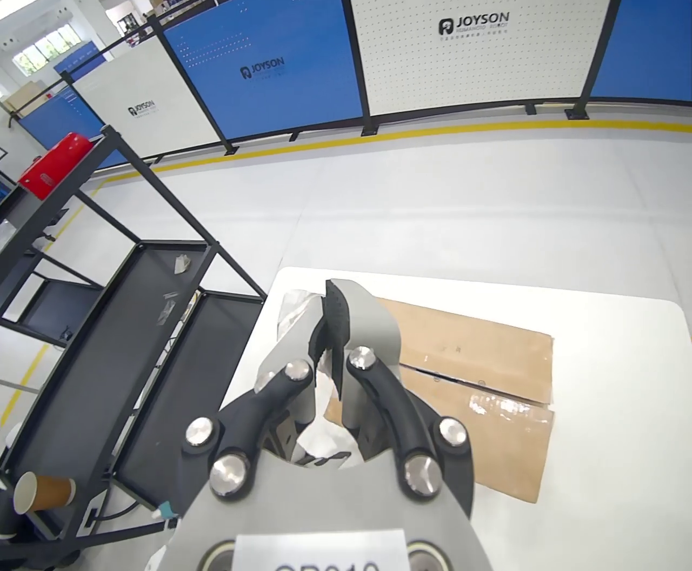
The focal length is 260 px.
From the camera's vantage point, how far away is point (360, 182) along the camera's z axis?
191.7 cm

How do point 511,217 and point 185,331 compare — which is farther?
point 511,217

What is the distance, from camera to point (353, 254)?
5.185 ft

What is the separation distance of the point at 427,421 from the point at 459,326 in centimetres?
40.8

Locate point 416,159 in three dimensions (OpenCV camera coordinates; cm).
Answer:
(56.2, -94.1, 189.3)

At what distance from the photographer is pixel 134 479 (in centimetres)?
82.5

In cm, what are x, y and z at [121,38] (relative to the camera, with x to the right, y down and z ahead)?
(-183.4, -211.8, 191.8)

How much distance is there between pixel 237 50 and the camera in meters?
1.889

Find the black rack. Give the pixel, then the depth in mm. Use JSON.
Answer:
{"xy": [161, 304], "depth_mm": 713}

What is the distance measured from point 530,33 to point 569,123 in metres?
0.674

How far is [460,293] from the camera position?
25.08 inches

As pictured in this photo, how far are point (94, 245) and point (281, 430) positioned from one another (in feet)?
11.126

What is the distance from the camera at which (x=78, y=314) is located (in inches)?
50.50

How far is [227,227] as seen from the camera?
6.634ft

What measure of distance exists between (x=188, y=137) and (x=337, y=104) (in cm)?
168.6

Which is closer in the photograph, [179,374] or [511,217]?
[179,374]

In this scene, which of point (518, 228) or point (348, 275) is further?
point (518, 228)

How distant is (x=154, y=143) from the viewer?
110.90 inches
